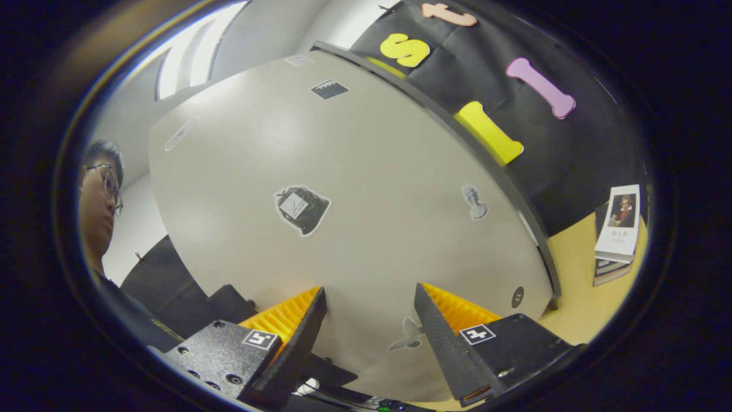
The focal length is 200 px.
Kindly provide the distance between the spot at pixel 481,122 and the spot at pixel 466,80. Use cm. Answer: Approximately 24.3 cm
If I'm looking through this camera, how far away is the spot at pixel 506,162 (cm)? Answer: Approximately 56.8 cm
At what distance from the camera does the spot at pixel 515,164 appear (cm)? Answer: Approximately 55.0 cm
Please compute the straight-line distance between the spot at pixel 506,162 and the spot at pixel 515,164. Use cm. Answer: Approximately 4.0 cm
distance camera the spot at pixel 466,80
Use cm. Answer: Approximately 57.6 cm
